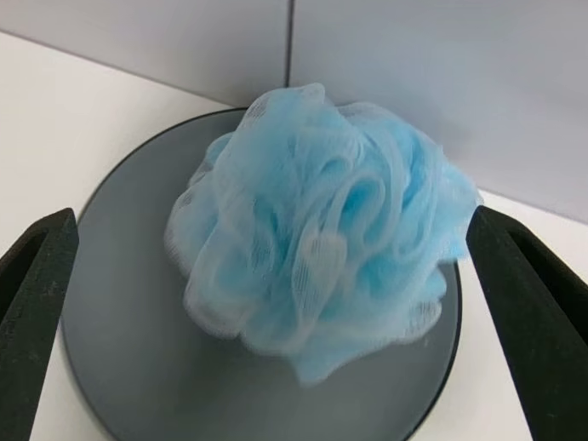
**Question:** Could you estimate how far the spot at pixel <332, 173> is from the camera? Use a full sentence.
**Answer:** The z-distance from the camera to the spot at pixel <332, 173> is 26.7 centimeters.

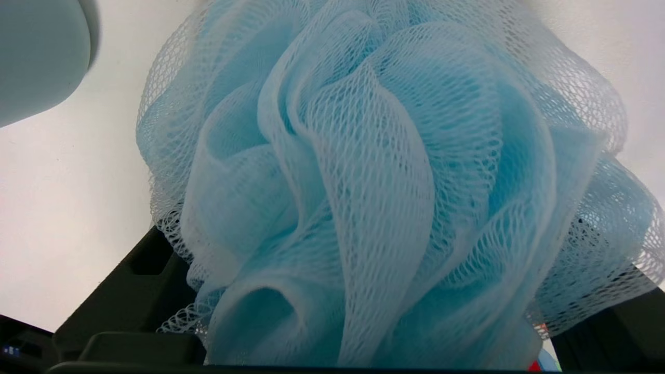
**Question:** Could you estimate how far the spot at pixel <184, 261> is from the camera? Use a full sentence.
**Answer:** The z-distance from the camera to the spot at pixel <184, 261> is 8.5 centimeters.

